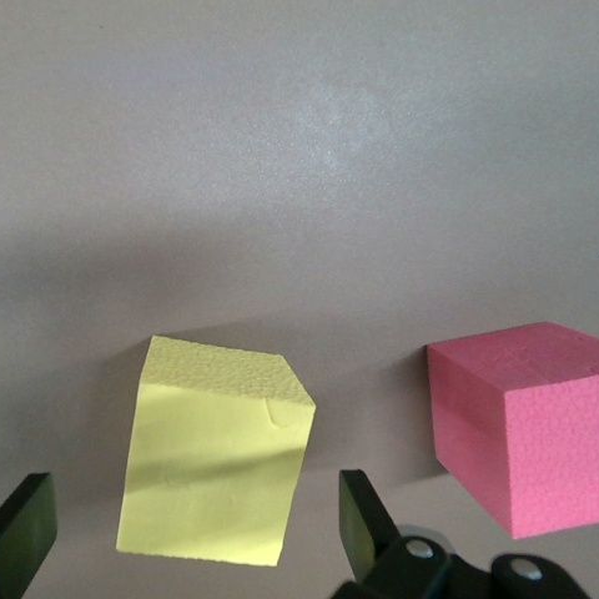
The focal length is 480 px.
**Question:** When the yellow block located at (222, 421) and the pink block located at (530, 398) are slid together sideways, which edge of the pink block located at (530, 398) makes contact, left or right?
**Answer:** left

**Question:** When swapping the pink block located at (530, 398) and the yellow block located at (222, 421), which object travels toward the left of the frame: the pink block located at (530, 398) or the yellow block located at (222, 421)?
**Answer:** the pink block

